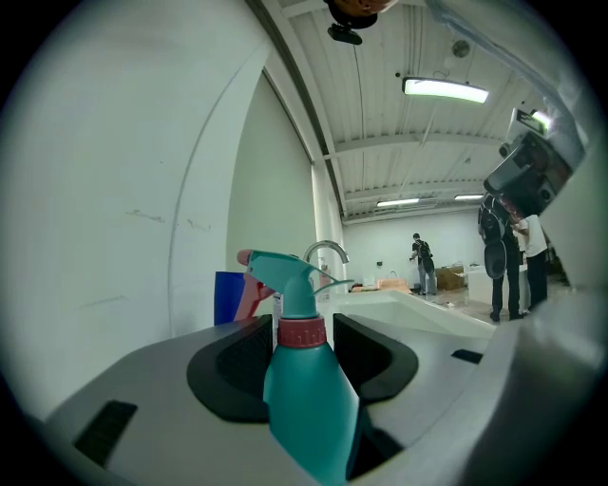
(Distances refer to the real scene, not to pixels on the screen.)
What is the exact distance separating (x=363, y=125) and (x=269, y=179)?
1924mm

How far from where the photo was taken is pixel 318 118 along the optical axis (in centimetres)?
139.3

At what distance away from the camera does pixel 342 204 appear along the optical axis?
366.1cm

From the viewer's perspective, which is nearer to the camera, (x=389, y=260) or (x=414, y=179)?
(x=414, y=179)

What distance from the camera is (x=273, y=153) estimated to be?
85.0 cm

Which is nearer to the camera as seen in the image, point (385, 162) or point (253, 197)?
point (253, 197)

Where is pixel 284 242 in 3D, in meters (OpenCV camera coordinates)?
(-0.123, -0.010, 0.876)

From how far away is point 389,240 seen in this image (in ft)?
13.263

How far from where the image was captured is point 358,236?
433.4 centimetres

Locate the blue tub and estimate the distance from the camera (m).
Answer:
(227,296), 0.126 m

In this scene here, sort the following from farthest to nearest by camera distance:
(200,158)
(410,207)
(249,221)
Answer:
(410,207), (249,221), (200,158)

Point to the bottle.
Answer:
(304, 400)

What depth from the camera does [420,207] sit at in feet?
11.975

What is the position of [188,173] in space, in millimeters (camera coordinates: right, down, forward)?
(-173, -107, 167)

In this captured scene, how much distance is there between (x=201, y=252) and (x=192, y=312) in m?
0.086

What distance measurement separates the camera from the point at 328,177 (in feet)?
7.817

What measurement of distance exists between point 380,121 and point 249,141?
2066 millimetres

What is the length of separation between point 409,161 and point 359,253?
111.79 inches

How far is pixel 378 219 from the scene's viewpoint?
13.641 feet
